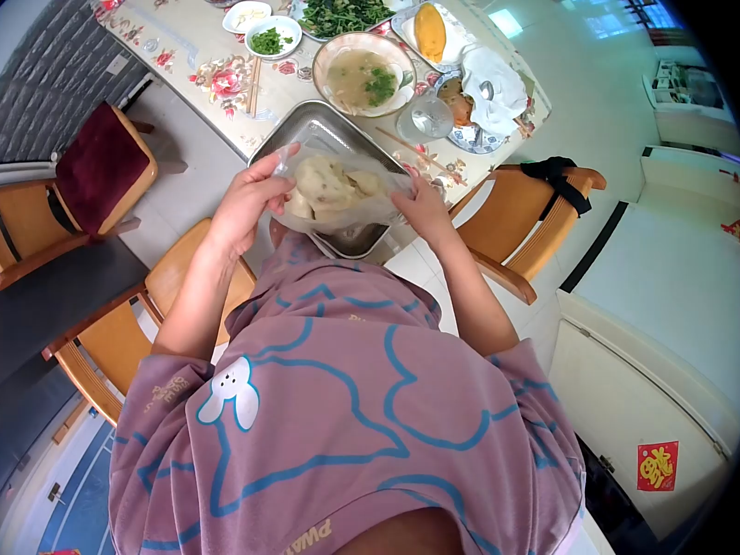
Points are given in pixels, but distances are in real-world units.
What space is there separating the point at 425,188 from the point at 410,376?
0.965ft

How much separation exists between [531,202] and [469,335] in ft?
1.683

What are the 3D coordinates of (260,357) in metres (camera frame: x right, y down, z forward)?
(-0.086, 0.064, 0.208)

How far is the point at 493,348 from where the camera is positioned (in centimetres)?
35.4

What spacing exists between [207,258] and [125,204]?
79.3cm

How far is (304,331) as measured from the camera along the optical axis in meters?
0.249

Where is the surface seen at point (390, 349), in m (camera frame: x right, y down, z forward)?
(0.019, 0.064, 0.247)

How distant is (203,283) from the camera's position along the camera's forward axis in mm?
274

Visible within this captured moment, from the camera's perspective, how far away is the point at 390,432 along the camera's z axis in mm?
169

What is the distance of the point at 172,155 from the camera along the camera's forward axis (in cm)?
100.0

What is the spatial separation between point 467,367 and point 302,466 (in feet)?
0.544

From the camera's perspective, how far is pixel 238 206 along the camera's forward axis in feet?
0.896

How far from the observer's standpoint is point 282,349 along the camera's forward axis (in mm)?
220

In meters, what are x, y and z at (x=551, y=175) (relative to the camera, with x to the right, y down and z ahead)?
(0.452, -0.248, 0.558)

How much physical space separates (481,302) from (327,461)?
287 mm

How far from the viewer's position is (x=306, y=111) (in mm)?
445

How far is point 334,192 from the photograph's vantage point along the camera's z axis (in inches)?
15.73

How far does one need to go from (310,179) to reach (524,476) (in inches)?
16.76
